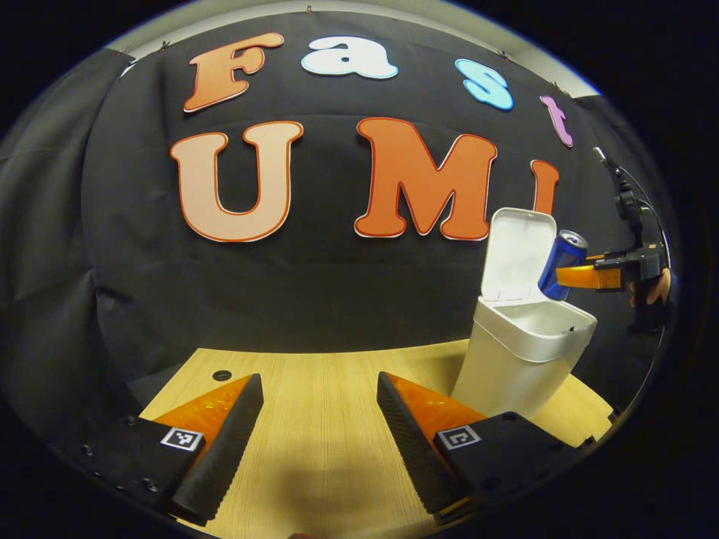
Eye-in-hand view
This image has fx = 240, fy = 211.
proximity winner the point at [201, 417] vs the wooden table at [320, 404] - The point at [201, 417]
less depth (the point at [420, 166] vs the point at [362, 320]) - The point at [420, 166]
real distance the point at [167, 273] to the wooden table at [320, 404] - 51.7 centimetres
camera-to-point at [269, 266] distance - 50.7 centimetres
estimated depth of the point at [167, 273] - 46.0 centimetres
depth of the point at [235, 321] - 53.8 centimetres
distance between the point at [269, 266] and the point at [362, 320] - 27.2 centimetres
